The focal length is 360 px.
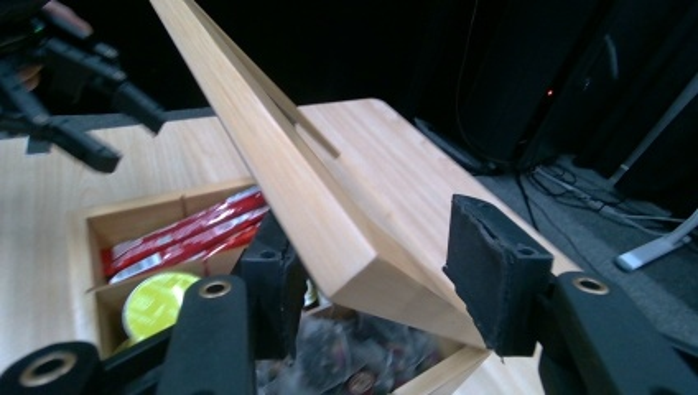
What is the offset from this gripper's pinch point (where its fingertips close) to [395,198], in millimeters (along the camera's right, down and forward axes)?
(52, -5, 348)

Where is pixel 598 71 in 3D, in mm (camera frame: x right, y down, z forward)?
(1032, -519, 1466)

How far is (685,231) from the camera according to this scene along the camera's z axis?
1506 mm

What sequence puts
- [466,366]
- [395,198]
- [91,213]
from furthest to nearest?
[395,198]
[91,213]
[466,366]

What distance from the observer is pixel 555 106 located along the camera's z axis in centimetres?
145.8

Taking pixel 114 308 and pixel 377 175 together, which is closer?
pixel 114 308

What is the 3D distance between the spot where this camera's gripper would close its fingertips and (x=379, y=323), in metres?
0.157

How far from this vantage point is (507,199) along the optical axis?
1.618 m

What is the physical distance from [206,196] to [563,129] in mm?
1852

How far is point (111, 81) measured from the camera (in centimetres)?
27.6

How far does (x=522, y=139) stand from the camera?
5.292 ft

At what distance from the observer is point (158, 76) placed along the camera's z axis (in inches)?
44.67

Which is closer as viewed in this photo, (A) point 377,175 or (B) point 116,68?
(B) point 116,68

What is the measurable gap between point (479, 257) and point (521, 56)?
1555 mm

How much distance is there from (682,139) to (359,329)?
6.494 ft

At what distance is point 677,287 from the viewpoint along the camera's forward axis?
1393mm

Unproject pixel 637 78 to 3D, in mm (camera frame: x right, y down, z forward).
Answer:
(1354, -557, 1660)

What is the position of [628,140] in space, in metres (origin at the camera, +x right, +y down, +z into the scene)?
(1.390, -0.281, 1.765)

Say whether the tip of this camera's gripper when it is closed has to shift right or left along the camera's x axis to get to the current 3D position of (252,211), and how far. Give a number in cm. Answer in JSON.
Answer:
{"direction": "left", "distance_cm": 9.0}

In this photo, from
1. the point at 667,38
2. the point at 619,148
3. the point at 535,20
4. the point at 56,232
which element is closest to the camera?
the point at 56,232

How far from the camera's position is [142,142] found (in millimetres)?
453

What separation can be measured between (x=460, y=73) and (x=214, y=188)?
136.2 centimetres

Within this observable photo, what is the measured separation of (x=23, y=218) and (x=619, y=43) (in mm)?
1969

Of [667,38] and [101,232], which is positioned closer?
[101,232]

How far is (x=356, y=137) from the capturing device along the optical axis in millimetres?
553

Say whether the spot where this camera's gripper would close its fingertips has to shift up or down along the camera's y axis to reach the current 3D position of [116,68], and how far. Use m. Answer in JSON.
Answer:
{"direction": "up", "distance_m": 0.109}

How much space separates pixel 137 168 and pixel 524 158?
64.14 inches
